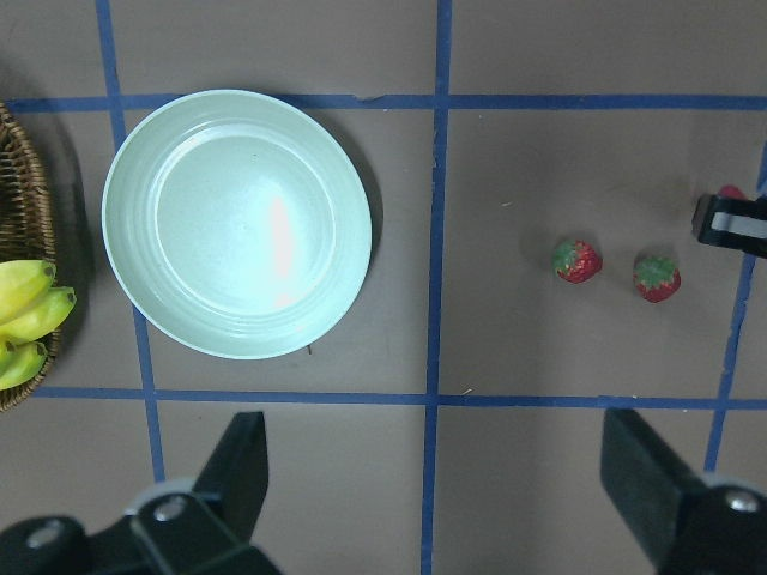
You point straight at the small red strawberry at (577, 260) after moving 115 millimetres to the right and 6 millimetres up.
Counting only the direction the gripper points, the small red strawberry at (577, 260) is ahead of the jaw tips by 253 millimetres.
